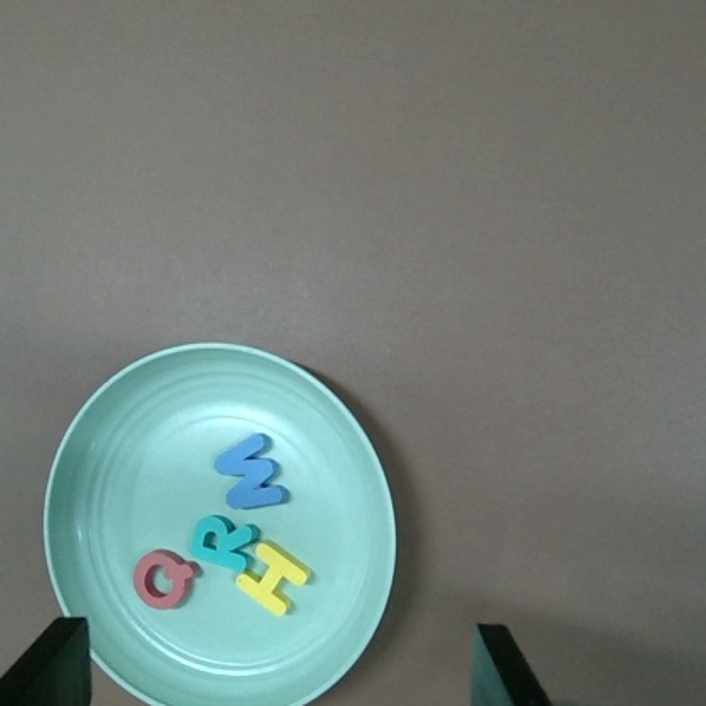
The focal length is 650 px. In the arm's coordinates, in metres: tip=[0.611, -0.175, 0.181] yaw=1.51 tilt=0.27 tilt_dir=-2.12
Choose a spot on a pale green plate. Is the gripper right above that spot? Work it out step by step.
Pale green plate: pixel (103, 503)
Spot straight below the gripper: (380, 546)
Offset right in the picture ≈ -0.164 m
Offset up in the picture ≈ 0.018 m
Picture right, in the arm's axes = (cos(yaw), sin(yaw)) = (cos(1.51), sin(1.51)) = (0.061, 0.998)
Picture up, in the arm's axes = (-sin(yaw), cos(yaw)) = (-0.998, 0.061)
Move = offset right · picture right + offset up · picture up = -0.164 · (0.061, 0.998) + 0.018 · (-0.998, 0.061) = (-0.028, -0.163) m
Goal = tip + move = (0.611, -0.175) + (-0.028, -0.163) = (0.583, -0.338) m
Distance to move = √((-0.028)² + (-0.163)²) = 0.165 m
Lined up (within 0.02 m)? 0.165 ≥ 0.02, so no
